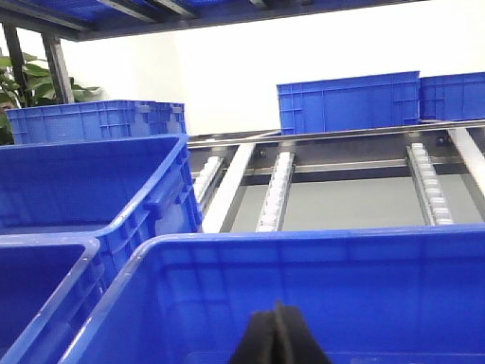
Is the blue crate at pixel (345, 257) positioned less than 50 centimeters from the arm's fingertips? Answer yes or no.
Yes.
